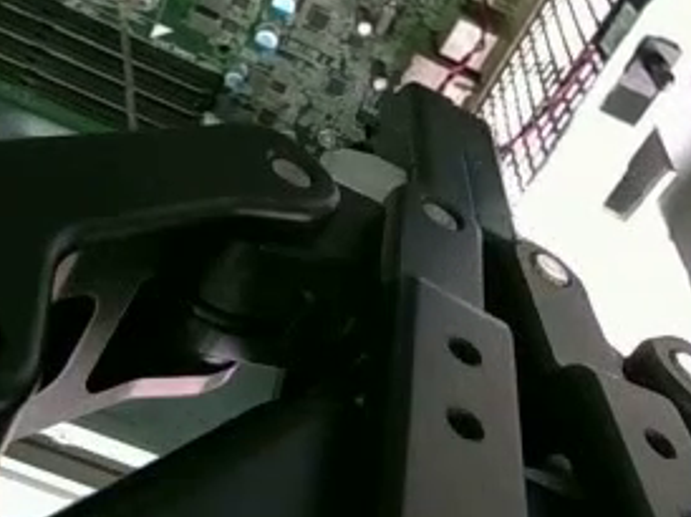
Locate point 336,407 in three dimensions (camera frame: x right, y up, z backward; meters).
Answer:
(-0.001, -0.013, -0.090)

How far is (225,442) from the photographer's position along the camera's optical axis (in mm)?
81

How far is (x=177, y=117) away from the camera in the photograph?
374mm

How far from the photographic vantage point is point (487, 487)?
77 mm

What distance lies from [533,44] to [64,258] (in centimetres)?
24.0

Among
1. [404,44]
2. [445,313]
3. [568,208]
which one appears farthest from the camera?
[404,44]

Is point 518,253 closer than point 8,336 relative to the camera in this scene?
No

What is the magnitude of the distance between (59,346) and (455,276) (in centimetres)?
4.1

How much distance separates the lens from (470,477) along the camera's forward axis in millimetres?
77

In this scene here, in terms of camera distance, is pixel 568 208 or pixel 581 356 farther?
pixel 568 208

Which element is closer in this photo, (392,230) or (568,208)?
(392,230)

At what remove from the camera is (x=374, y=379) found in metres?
0.090

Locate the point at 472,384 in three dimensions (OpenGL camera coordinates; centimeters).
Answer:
(1.1, -1.1, -8.9)

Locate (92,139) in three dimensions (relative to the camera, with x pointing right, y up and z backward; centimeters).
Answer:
(-2.6, 1.2, -10.1)

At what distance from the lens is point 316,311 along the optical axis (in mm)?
111

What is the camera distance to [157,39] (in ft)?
1.188

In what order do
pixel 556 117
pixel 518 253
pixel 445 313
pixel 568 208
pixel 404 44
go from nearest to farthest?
1. pixel 445 313
2. pixel 518 253
3. pixel 568 208
4. pixel 556 117
5. pixel 404 44

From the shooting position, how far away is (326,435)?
86 millimetres

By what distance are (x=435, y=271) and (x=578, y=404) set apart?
2.0 centimetres

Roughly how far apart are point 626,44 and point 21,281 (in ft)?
0.493

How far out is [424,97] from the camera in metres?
0.155

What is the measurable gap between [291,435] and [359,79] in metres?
0.294
